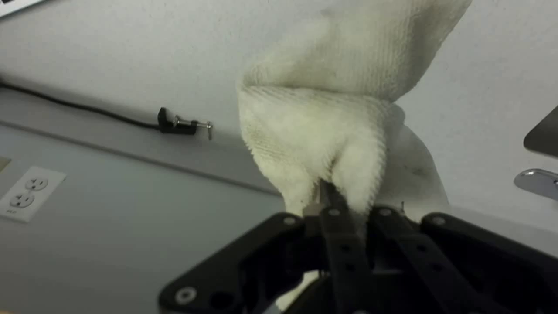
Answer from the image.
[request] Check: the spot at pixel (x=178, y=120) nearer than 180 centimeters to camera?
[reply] Yep.
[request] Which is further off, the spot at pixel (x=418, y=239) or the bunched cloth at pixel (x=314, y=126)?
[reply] The bunched cloth at pixel (x=314, y=126).
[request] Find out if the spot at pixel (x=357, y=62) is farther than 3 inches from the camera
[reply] Yep.
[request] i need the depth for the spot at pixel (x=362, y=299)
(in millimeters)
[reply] Approximately 74 millimeters.
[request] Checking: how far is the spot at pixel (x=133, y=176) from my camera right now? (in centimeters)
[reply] Approximately 68.9 centimeters.
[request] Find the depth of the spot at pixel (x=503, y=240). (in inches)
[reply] Approximately 4.3 inches.
